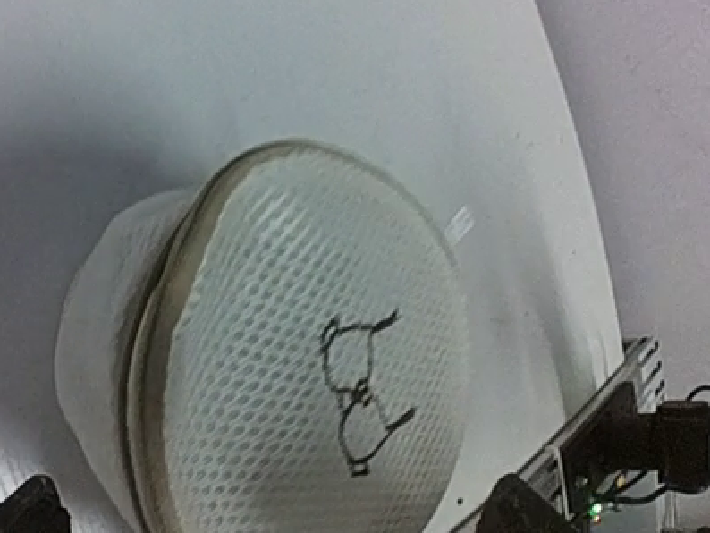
What depth does the camera see pixel [236, 274] at? Reply in plain English.
Roughly 15.9cm.
Who's farther from the camera here, pixel [659, 385] or the laundry bag at [262, 372]? Reply in plain English.
That's pixel [659, 385].
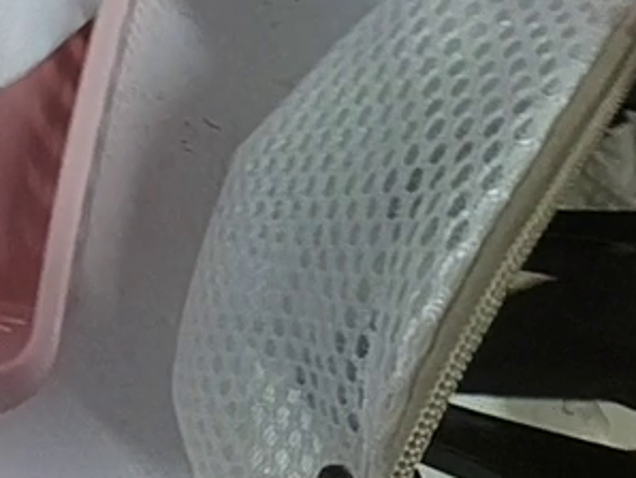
What depth does the camera see pixel [41, 357] at? Reply in plain English.
Roughly 13.5cm.
Who's farther from the camera here, pixel [521, 126] or pixel [122, 310]? Reply in plain English.
That's pixel [122, 310].
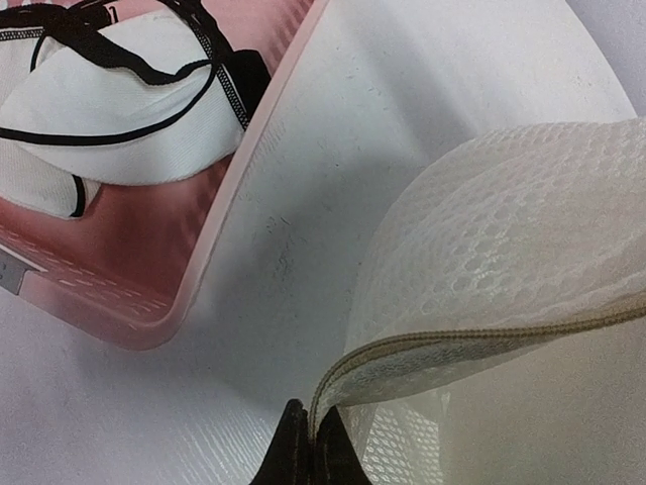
What depth does the camera see pixel [136, 216] at? Reply in plain English.
Roughly 18.3cm.
Who's farther from the camera here, the bra at [111, 111] or pixel [30, 197]? Reply in plain English.
That's the bra at [111, 111].
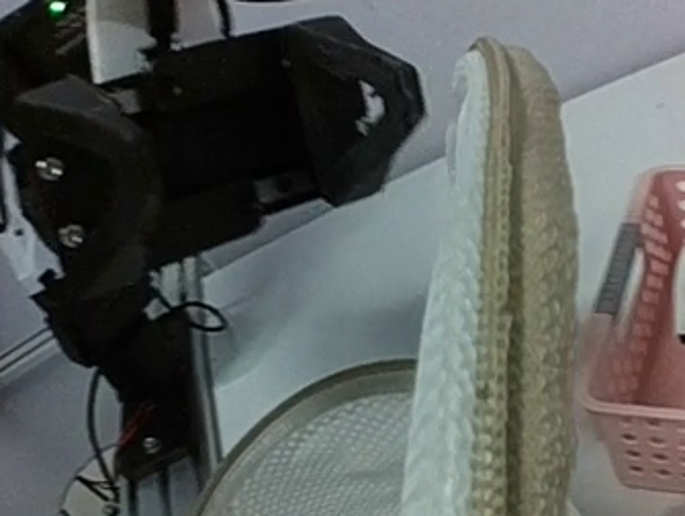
What depth does the camera see pixel [105, 512] at? Reply in plain English.
Roughly 49.9cm.
Who's farther from the camera here, pixel [663, 428] or pixel [428, 213]? Reply in plain English.
That's pixel [428, 213].
